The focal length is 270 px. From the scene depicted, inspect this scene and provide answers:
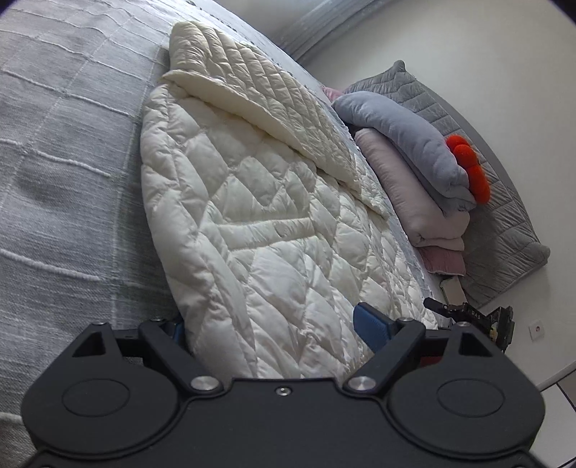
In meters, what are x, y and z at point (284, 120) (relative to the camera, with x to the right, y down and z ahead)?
(0.004, -0.155, 0.313)

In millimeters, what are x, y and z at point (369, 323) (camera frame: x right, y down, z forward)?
(45, 42, 129)

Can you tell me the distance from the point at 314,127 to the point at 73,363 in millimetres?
392

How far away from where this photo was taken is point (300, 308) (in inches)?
6.62

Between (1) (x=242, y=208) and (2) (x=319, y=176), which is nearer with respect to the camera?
(1) (x=242, y=208)

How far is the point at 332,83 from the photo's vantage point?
2.122 m

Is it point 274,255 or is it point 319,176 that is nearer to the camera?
point 274,255

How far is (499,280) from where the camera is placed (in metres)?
1.000

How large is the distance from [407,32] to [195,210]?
2.663 meters

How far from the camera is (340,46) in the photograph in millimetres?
2122

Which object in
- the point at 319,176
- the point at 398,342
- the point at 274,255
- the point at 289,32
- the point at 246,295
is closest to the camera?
the point at 398,342

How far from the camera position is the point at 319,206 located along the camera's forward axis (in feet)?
0.937

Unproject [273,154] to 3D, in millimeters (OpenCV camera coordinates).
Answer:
(-9, -94, 273)

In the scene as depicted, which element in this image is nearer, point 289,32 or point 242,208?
point 242,208

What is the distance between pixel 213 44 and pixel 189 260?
29.9cm

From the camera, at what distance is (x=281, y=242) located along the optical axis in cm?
20.5

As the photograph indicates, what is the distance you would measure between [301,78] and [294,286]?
48.45 inches

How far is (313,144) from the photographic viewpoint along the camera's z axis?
1.149ft

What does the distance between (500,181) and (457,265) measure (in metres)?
0.633

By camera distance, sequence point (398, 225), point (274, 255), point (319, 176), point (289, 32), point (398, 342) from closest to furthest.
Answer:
point (398, 342) → point (274, 255) → point (319, 176) → point (398, 225) → point (289, 32)

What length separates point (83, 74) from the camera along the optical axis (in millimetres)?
146

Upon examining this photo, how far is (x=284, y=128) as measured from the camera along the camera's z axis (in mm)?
289

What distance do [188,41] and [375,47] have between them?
243.7cm
